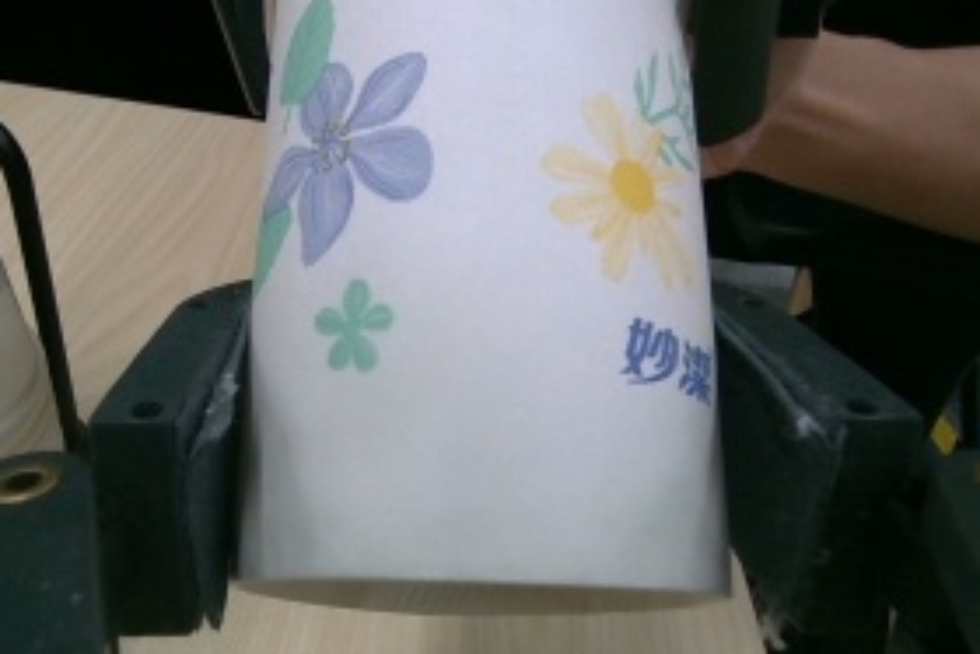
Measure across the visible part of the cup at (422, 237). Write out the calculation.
Actual size ≈ 4.5 cm
Endpoints: (260, 237), (705, 237)
Size in the image = 705 − 260 = 445 px
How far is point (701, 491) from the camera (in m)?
0.070
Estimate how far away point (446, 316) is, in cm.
6.5
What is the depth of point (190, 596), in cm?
6.7
